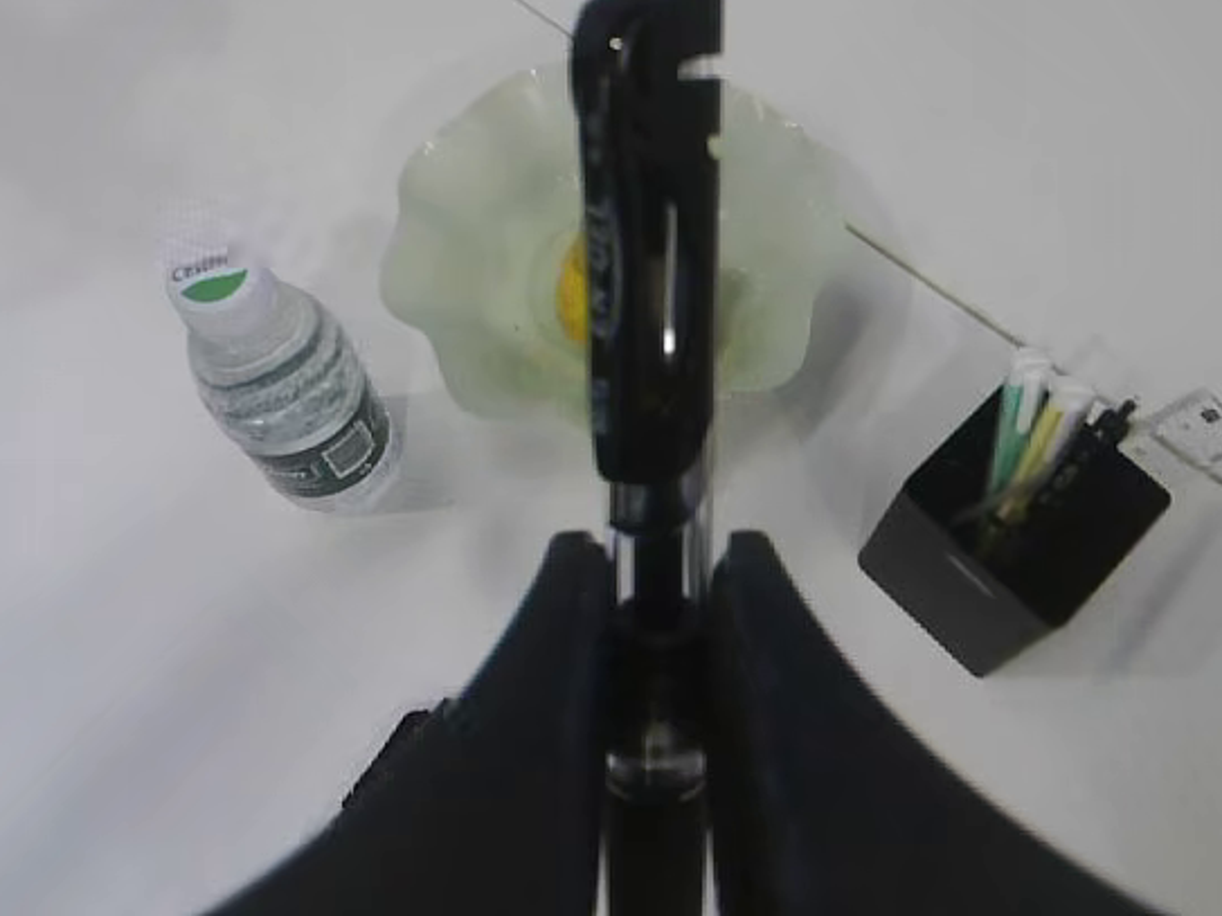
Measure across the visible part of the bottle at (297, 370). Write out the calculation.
Actual span ≈ 5.9 cm
Endpoints: (213, 417), (350, 341)
Span in pixels = sqrt((350 - 213)^2 + (417 - 341)^2) = 157 px
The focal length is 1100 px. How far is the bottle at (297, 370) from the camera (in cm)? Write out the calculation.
Distance from the camera = focal length * actual span / span in pixels = 1100 * 5.9 / 157 = 41.3 cm
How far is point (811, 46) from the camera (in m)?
0.652
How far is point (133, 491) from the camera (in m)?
0.525
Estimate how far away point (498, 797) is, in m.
0.071
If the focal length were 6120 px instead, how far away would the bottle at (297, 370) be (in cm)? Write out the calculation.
Distance from the camera = focal length * actual span / span in pixels = 6120 * 5.9 / 157 = 230.0 cm
